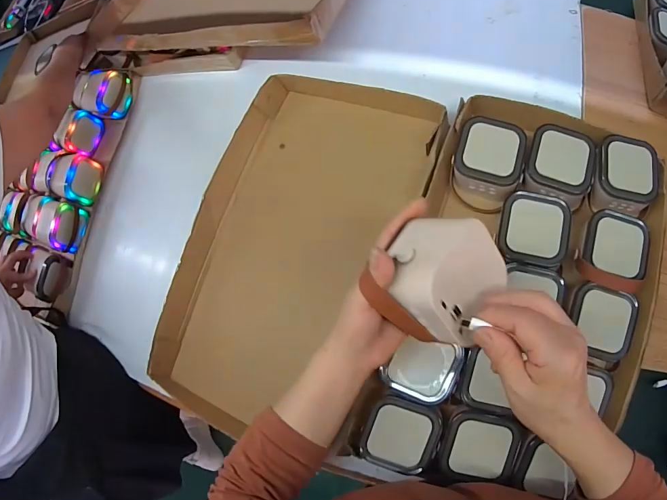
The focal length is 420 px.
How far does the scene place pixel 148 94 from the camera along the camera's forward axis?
744mm

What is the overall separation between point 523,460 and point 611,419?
0.126m

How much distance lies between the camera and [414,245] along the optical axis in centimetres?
32.0

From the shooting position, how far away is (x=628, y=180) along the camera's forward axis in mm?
407

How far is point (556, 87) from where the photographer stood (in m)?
0.543

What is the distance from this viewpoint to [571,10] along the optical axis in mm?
551

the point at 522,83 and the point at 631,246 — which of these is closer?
the point at 631,246

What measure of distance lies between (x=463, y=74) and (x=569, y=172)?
9.71 inches

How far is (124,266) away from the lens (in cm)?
71.0

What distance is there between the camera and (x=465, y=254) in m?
0.306

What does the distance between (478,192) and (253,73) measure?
1.480 ft

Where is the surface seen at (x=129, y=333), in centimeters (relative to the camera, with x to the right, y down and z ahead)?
(-37.1, 14.9, 67.9)

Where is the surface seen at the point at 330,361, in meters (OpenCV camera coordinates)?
(-0.003, 0.094, 0.343)

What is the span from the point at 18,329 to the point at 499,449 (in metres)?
0.609

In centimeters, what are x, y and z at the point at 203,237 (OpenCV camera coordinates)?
(-19.9, -1.9, 61.6)

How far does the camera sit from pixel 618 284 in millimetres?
403

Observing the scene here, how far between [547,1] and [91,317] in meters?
1.015

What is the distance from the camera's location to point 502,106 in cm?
49.7

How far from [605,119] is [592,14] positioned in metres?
0.227
